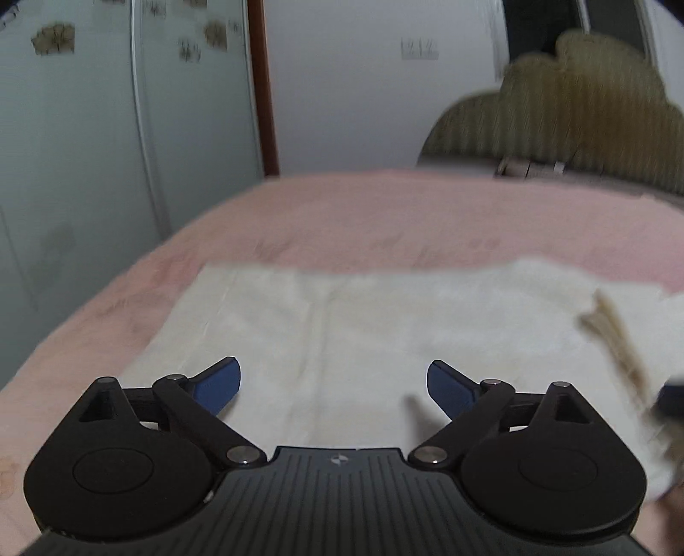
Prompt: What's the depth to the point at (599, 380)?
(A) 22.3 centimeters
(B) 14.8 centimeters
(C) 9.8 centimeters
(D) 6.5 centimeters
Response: (B)

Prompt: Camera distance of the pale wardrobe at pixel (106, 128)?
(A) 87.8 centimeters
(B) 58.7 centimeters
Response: (B)

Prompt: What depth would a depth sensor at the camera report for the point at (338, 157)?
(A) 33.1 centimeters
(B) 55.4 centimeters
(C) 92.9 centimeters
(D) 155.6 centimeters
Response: (D)

